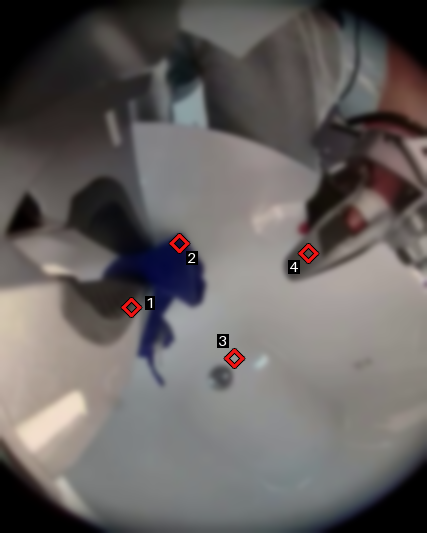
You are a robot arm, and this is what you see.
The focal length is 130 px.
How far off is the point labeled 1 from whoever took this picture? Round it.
5 cm.
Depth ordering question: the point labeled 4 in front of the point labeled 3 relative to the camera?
Yes.
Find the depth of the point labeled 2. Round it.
9 cm.
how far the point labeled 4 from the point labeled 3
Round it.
38 cm.
